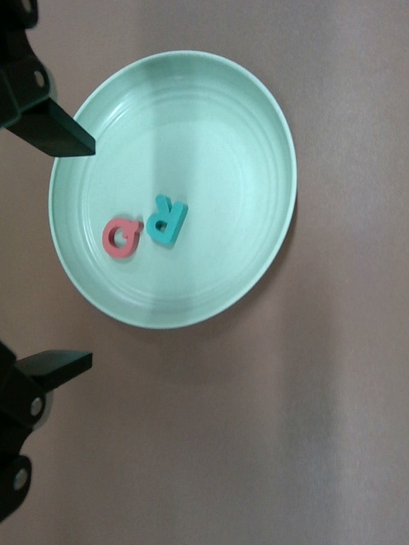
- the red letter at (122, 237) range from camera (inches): 11
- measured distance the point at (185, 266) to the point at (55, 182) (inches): 5
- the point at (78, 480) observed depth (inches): 12
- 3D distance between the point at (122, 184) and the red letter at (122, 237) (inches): 2
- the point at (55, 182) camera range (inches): 11
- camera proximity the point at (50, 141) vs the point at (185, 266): point at (50, 141)
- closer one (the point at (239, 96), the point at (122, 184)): point at (239, 96)
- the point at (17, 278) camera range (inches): 13
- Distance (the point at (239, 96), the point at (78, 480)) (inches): 14
